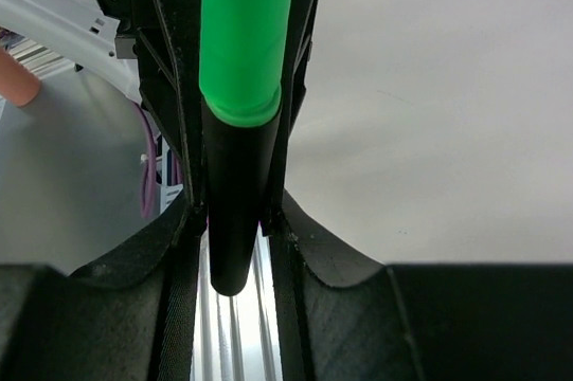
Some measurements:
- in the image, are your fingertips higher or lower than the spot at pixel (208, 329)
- Higher.
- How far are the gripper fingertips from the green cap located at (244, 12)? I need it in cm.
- About 9.0cm.
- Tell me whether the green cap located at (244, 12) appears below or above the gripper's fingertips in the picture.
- Above.
